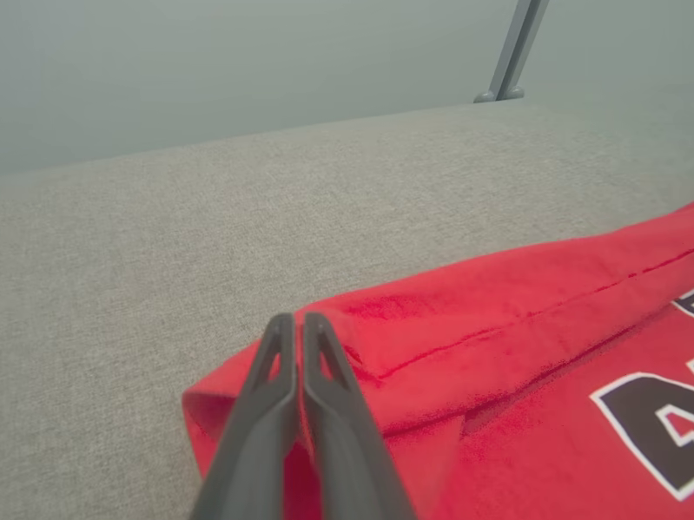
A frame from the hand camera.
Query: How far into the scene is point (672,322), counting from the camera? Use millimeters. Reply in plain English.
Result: The camera is separated from point (672,322) by 209 millimeters.
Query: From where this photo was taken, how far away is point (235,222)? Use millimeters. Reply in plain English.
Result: The scene depth at point (235,222) is 237 millimeters.
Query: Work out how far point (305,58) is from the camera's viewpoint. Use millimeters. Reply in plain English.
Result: In camera coordinates, point (305,58) has a depth of 584 millimeters.
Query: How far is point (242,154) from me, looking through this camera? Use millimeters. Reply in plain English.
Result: Point (242,154) lies at roughly 307 millimeters from the camera.
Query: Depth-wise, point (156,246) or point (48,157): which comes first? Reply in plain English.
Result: Point (156,246) and point (48,157) differ in depth, and the closer of them is point (156,246).
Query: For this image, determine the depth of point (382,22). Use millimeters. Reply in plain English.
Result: Point (382,22) sits 606 millimeters from the camera.
